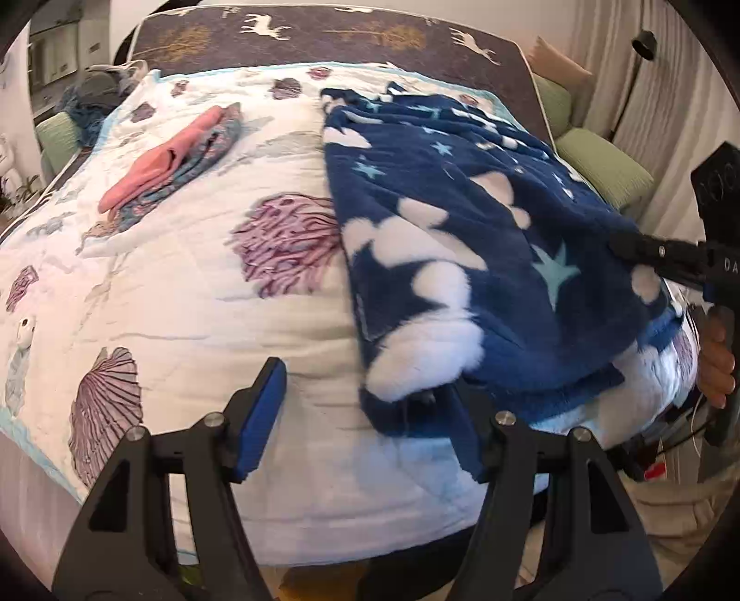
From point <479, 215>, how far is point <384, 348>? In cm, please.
About 12.2 cm, straight-line.
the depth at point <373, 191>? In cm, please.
Somewhere near 17.2 cm.
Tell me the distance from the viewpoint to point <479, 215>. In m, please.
About 0.172 m from the camera.
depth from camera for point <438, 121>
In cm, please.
It's about 33.5 cm away.
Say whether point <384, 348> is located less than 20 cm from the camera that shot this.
Yes.
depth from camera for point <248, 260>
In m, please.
Around 0.164 m.
